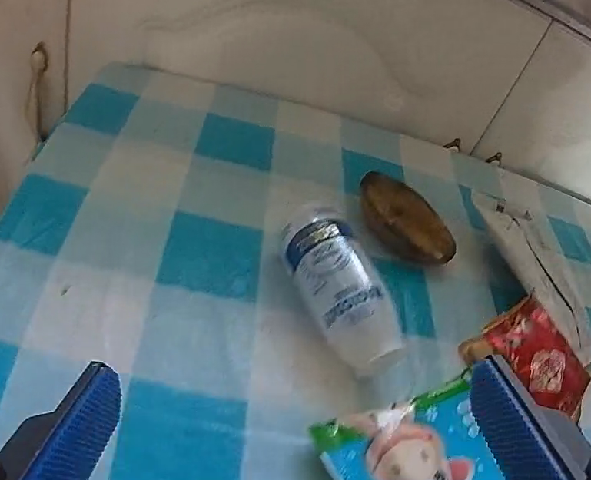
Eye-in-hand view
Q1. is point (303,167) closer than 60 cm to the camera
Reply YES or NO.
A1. YES

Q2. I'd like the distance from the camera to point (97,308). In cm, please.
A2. 22.0 cm

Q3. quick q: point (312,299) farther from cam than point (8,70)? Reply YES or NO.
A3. NO

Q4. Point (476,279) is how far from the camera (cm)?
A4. 32.2 cm

